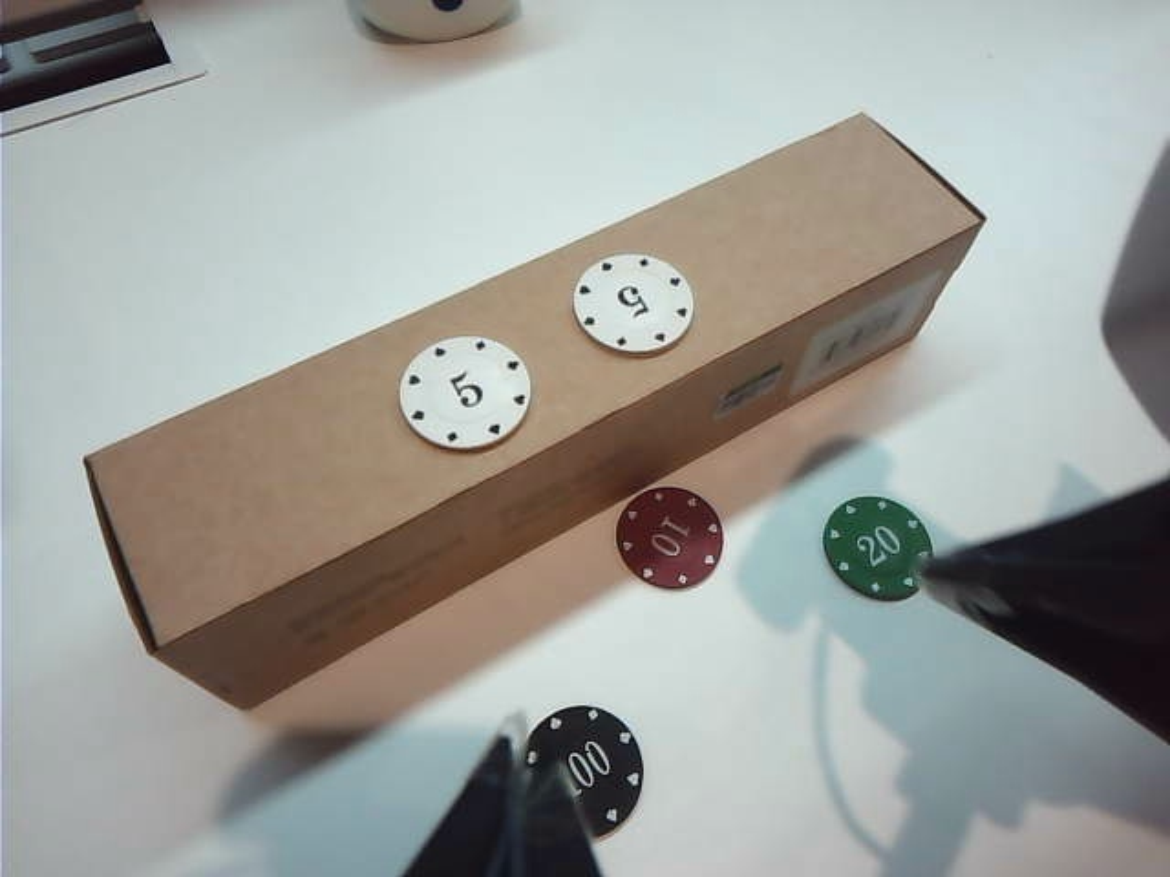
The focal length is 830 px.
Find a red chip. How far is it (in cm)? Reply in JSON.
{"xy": [668, 528], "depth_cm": 30.0}
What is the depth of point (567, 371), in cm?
25.2
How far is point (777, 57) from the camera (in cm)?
42.8
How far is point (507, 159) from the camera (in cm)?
38.5
